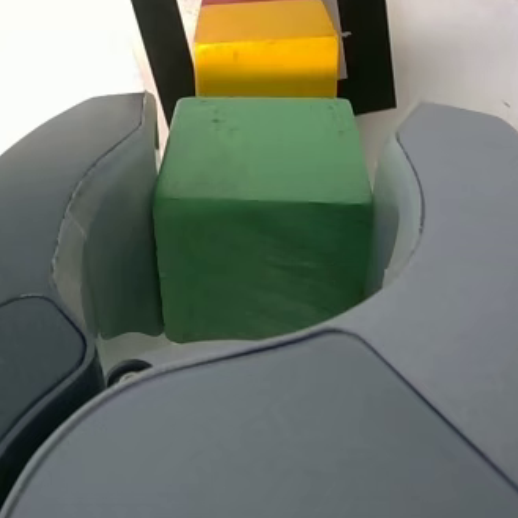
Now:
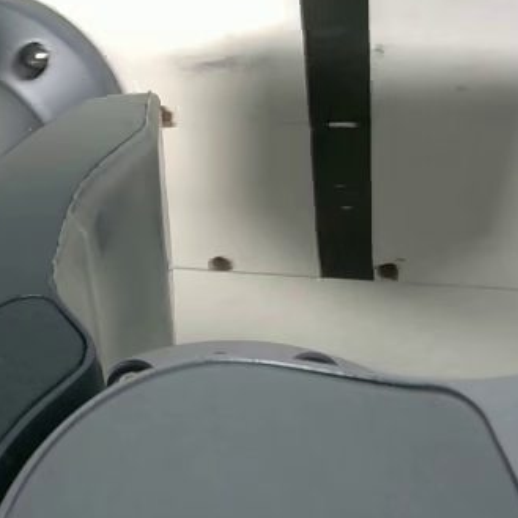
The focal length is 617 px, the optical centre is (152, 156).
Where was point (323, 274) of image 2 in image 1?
out of view
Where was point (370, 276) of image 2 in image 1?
out of view
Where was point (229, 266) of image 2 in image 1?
out of view
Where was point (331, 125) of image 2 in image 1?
out of view
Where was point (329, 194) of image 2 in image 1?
out of view
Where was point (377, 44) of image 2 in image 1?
out of view
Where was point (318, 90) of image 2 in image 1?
out of view
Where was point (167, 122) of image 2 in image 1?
out of view
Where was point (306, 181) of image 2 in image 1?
out of view
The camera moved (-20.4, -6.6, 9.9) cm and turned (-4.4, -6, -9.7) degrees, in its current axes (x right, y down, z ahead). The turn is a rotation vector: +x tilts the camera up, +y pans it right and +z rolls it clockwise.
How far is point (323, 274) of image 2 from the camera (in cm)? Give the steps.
In image 1: out of view, so can't triangulate
Depth by eye ≈ 24.3 cm
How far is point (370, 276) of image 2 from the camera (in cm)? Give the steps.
In image 1: out of view, so can't triangulate
Depth by eye ≈ 23.7 cm
